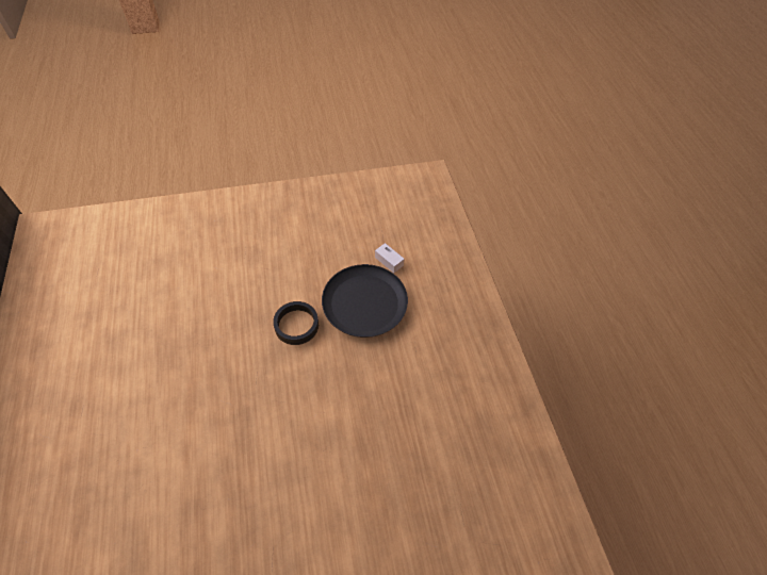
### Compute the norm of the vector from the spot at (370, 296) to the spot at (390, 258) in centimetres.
10.4 cm

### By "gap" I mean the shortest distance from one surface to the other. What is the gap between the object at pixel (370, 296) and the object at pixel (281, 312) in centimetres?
1.5 cm

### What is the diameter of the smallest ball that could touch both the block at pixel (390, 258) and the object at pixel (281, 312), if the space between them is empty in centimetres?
20.2 cm

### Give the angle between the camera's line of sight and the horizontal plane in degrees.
56°

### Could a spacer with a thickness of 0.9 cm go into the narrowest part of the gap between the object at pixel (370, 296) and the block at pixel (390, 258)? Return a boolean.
True

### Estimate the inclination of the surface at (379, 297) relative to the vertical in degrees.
90°

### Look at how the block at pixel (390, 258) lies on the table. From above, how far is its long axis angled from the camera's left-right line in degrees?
46°

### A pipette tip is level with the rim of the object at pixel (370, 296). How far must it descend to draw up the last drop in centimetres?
1.6 cm

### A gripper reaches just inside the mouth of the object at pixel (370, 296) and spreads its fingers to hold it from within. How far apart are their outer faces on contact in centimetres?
18.3 cm

